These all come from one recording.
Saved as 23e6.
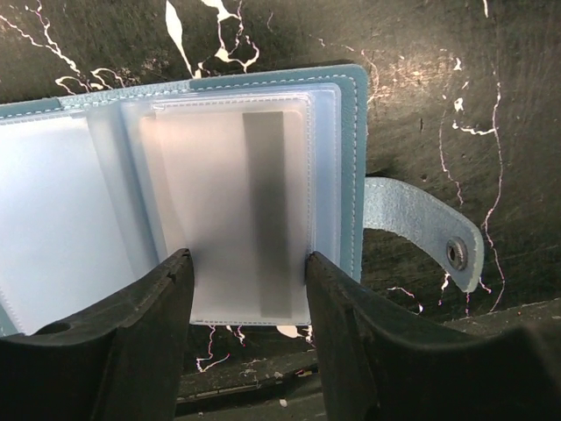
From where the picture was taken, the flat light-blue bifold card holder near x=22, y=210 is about 13.1 centimetres away.
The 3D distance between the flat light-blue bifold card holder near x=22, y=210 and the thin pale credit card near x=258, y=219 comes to 8.6 centimetres.
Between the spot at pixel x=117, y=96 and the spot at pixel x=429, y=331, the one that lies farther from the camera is the spot at pixel x=117, y=96.
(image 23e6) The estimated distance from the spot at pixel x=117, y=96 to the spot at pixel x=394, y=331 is 10.9 centimetres.
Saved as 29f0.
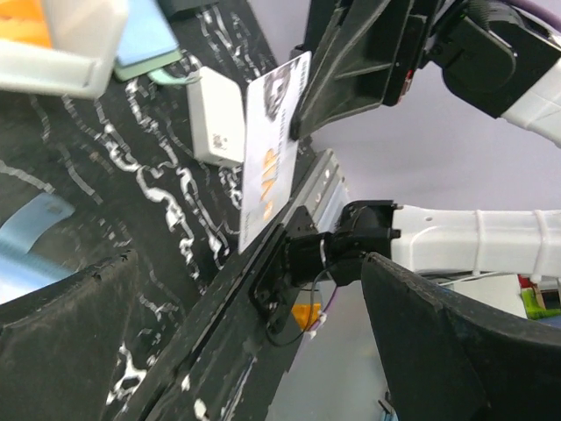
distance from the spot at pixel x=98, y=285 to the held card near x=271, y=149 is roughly 9.6 centimetres
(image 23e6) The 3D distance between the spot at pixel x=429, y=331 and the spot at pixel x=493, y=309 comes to 13.3 centimetres.
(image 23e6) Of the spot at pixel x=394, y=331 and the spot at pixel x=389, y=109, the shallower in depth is the spot at pixel x=394, y=331.
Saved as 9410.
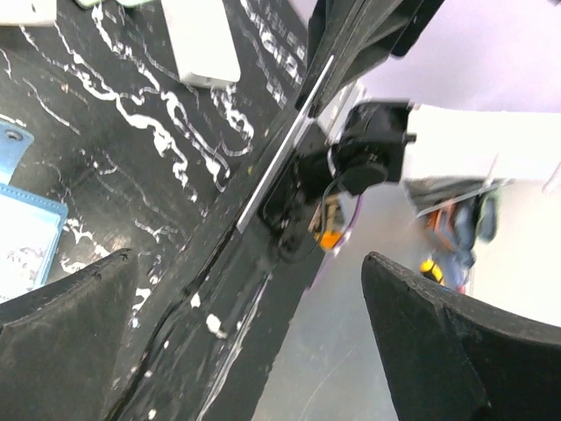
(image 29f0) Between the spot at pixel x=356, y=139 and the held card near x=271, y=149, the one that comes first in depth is the held card near x=271, y=149.
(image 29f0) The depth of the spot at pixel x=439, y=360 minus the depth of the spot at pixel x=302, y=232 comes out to -46.3 centimetres.
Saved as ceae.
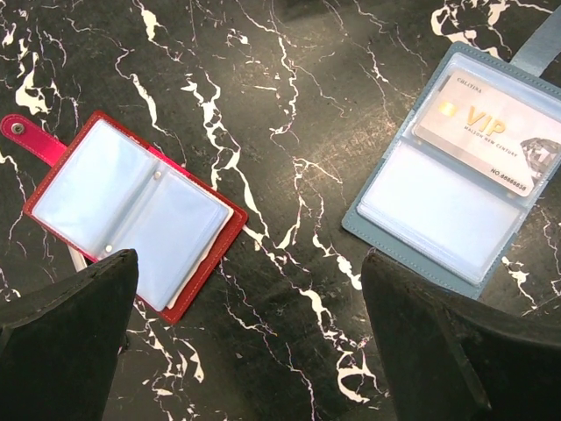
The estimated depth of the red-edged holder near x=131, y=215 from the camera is 29.3 centimetres.
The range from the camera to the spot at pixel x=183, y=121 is 30.3 centimetres.
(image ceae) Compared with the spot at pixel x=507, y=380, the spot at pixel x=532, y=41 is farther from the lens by 19.8 centimetres.
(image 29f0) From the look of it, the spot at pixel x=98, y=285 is 10.8 centimetres from the camera.
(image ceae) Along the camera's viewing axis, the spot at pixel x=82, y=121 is 31.2 centimetres out.
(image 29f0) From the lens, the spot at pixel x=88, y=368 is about 10.2 centimetres away.
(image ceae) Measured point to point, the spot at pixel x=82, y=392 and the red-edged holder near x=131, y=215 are 21.0 centimetres apart.
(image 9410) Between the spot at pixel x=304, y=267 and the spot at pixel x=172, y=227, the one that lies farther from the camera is the spot at pixel x=304, y=267.
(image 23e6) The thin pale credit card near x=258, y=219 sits 13.7 centimetres from the camera.
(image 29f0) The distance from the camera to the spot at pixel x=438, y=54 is 27.2 centimetres.
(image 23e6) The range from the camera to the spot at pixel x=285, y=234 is 14.0 centimetres.
